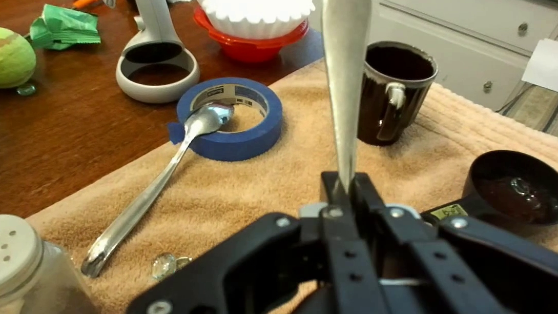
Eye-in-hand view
The depth at the surface at column 478, row 35 is 148.3 cm.
The depth at the surface at column 115, row 28 is 52.8 cm.
The depth at the surface at column 262, row 89 is 41.5 cm.
The depth at the surface at column 315, row 293 is 9.5 cm.
The depth at the surface at column 503, row 2 is 136.6 cm.
